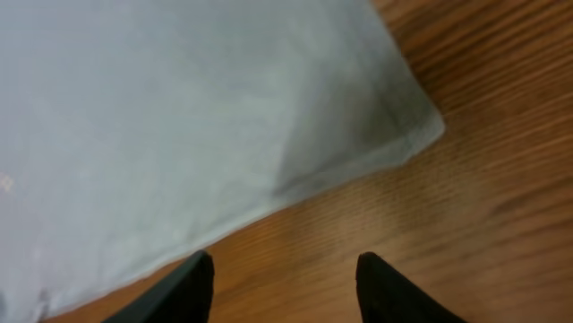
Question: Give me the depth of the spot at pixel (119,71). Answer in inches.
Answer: It's about 6.0 inches away.

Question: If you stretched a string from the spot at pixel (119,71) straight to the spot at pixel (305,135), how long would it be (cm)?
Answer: 10.5 centimeters or so.

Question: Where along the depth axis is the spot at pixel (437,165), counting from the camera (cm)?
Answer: 13.6 centimeters or so.

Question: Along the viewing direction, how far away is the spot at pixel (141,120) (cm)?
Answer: About 16.2 centimeters from the camera.

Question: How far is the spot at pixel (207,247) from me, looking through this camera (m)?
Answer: Approximately 0.192 meters.

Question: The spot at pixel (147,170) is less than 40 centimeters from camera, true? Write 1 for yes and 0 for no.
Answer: 1

